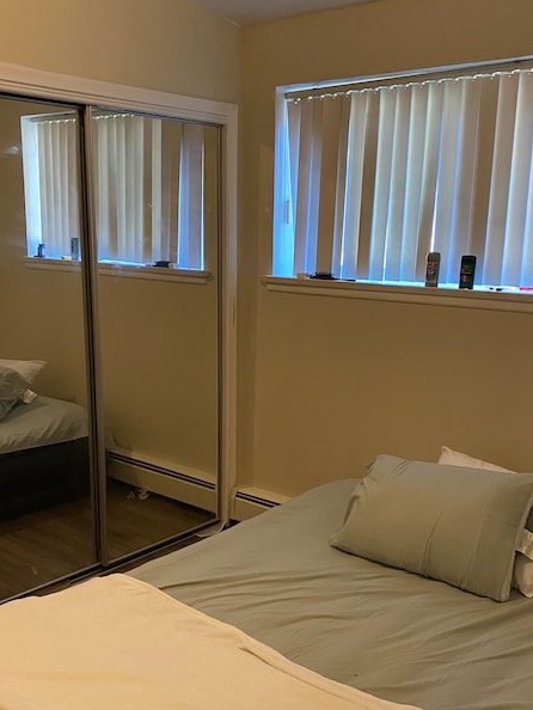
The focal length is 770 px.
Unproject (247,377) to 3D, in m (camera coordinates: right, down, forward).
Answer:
(-0.09, 0.11, 3.62)

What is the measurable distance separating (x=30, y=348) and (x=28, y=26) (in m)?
1.09

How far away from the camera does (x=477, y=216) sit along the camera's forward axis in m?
2.88

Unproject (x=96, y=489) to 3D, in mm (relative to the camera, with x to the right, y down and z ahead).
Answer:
(-701, 555, 3166)

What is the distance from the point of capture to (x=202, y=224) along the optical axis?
3462mm

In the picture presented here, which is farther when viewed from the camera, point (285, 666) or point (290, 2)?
point (290, 2)

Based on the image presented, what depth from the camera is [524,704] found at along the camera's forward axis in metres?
1.63

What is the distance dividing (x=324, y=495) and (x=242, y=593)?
31.0 inches

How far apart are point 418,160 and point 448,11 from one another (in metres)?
0.52

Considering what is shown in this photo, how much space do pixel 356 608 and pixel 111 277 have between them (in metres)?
1.70

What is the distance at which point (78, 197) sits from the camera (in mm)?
2933

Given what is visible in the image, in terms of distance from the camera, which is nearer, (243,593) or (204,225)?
(243,593)

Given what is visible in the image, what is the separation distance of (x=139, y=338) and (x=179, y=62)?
3.67 ft

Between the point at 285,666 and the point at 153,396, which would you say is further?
the point at 153,396

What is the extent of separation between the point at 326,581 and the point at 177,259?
5.68 ft

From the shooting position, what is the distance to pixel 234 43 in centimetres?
341

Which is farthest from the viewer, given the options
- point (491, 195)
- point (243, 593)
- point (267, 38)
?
point (267, 38)

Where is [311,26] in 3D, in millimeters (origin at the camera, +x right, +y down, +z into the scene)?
(182, -1313, 3197)

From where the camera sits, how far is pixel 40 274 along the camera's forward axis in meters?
2.89

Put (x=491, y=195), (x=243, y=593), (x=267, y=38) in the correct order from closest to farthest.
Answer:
(x=243, y=593) < (x=491, y=195) < (x=267, y=38)

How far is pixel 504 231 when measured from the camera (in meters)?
2.83

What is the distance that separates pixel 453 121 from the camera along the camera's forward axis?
2912mm

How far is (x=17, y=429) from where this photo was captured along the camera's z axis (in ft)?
9.62
